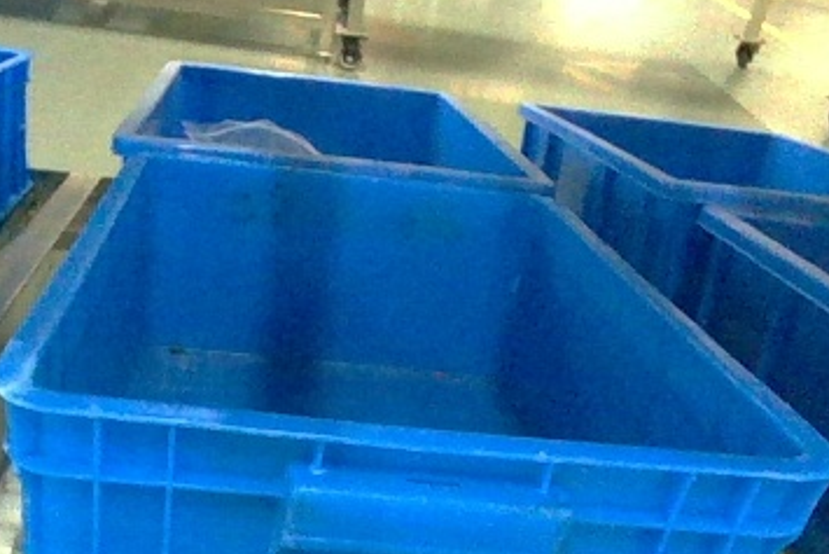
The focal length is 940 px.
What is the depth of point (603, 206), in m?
0.93
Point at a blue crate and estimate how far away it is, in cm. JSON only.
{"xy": [381, 466], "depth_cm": 33.4}
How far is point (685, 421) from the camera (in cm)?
45.8
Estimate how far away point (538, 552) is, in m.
0.34
